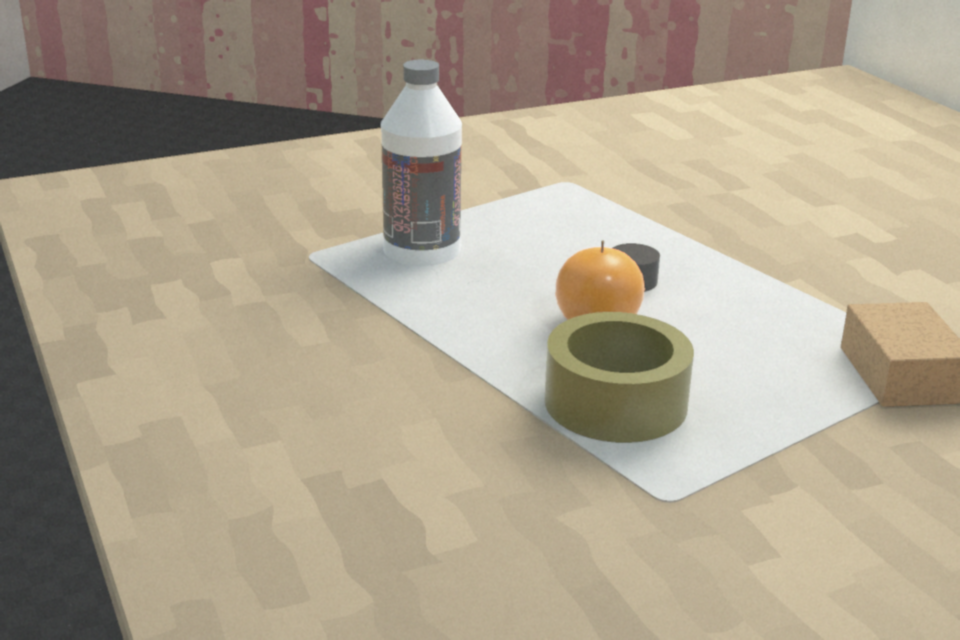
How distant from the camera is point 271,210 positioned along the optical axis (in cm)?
124.3

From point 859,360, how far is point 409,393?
1.127 feet

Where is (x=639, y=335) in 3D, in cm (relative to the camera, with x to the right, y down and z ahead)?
(11.8, 1.1, 95.0)

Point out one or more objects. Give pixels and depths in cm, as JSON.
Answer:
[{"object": "box", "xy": [903, 353], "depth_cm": 93.1}, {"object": "bottle", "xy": [421, 171], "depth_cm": 109.4}]

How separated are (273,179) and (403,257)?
24.4 cm

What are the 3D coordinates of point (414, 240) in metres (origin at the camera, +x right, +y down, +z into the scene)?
(-0.057, -0.070, 1.125)

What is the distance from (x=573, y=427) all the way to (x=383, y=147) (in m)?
0.339

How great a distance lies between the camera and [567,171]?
1347 millimetres

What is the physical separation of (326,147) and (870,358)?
67.1 cm

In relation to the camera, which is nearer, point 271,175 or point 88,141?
point 271,175

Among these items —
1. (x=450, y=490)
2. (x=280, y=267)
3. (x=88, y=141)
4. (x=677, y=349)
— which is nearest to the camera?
(x=450, y=490)

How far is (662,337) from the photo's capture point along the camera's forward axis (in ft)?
3.067

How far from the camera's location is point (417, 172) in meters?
1.095

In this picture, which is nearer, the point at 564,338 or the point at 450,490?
the point at 450,490

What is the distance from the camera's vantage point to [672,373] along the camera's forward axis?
2.898 feet

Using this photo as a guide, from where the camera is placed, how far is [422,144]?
108.3cm

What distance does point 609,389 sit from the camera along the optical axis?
2.868ft

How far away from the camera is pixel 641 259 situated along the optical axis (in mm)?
1094
